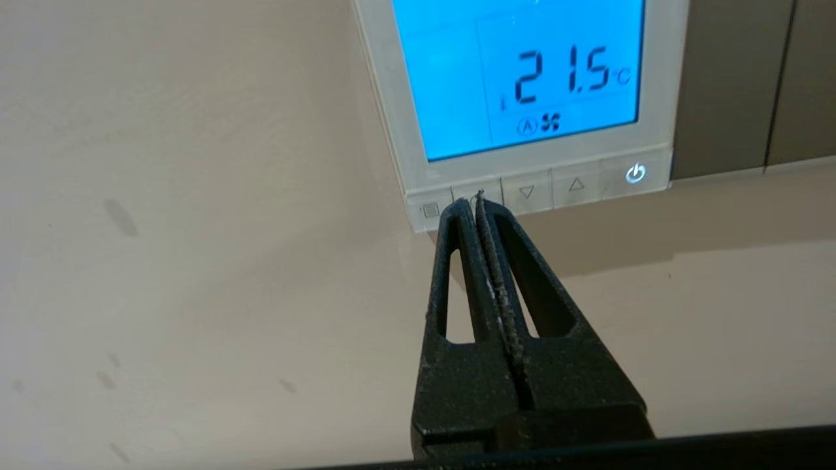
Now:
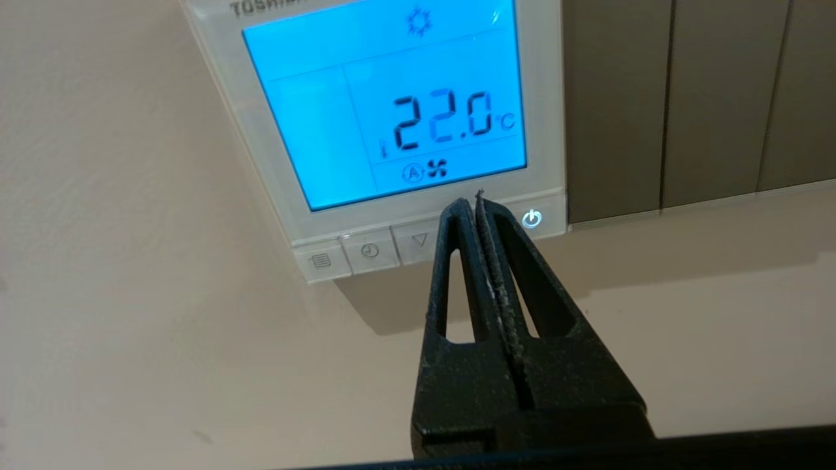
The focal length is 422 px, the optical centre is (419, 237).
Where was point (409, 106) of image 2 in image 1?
[532, 59]
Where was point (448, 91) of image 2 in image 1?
[571, 46]
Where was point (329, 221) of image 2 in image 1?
[443, 172]
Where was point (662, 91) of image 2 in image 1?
[778, 46]
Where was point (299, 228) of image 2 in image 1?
[415, 178]
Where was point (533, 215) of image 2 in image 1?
[637, 170]
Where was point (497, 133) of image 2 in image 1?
[612, 88]
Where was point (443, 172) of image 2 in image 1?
[555, 126]
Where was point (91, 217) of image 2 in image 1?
[217, 169]
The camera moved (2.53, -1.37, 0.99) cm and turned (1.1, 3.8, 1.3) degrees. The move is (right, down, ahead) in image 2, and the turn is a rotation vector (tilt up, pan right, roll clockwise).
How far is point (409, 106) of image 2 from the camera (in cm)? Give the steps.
Same point in image 1: (532, 59)
Lens distortion: small
Corrected for the turn = (532, 59) rotated by (-1.1, -3.8, -1.3) degrees = (498, 69)
Disparity in x = 498 - 409 = 89 px
Pixels from centre = 498 - 419 = 79 px
Depth = (focal length · move right - pixels from centre · move ahead) / disparity = (422 · 2.53 - 79 · 0.99) / 89 = (1067.66 - 78.21) / 89 = 989.45 / 89 = 11.1 cm
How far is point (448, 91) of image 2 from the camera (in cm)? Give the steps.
Same point in image 1: (571, 46)
Lens distortion: small
Corrected for the turn = (571, 46) rotated by (-1.1, -3.8, -1.3) degrees = (535, 57)
Disparity in x = 535 - 448 = 87 px
Pixels from centre = 535 - 419 = 116 px
Depth = (focal length · move right - pixels from centre · move ahead) / disparity = (422 · 2.53 - 116 · 0.99) / 87 = (1067.66 - 114.84) / 87 = 952.82 / 87 = 11.0 cm
